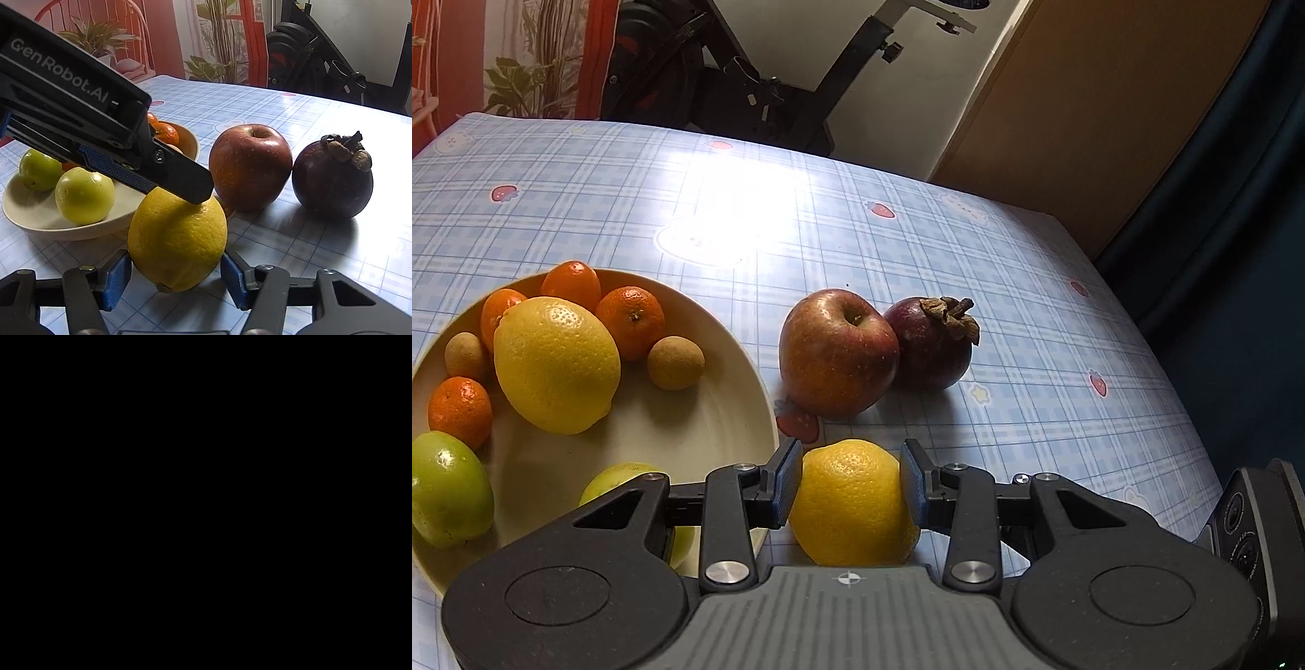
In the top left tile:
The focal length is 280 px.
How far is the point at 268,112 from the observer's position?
16.17 inches

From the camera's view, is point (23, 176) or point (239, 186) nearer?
point (239, 186)

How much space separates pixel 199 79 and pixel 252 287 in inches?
42.04

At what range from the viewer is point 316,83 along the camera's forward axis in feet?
3.69

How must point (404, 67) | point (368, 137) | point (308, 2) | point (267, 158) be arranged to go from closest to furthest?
point (267, 158) → point (368, 137) → point (404, 67) → point (308, 2)

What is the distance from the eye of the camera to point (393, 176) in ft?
0.84

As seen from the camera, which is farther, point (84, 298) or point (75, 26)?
point (75, 26)

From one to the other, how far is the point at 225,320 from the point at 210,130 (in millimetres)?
260

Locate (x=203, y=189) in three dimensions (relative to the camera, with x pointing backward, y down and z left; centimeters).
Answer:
(-12.6, 1.0, 0.1)

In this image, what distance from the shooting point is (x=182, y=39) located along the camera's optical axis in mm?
985

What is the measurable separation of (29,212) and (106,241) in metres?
0.09

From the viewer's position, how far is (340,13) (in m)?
1.15

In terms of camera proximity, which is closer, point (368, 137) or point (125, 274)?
point (125, 274)

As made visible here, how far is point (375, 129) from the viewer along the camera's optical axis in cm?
35.3

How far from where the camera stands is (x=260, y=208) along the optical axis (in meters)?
0.22

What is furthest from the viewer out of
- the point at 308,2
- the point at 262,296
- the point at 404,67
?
the point at 308,2

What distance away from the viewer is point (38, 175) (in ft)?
0.78

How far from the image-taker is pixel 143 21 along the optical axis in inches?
34.78

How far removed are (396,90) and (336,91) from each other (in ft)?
0.74

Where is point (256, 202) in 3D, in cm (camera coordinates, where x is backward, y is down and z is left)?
(-20.8, 2.5, -3.7)

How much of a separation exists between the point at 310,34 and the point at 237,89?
0.77m

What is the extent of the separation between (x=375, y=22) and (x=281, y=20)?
46.6 cm

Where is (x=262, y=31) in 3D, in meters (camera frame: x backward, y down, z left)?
(-1.123, -0.582, -0.252)
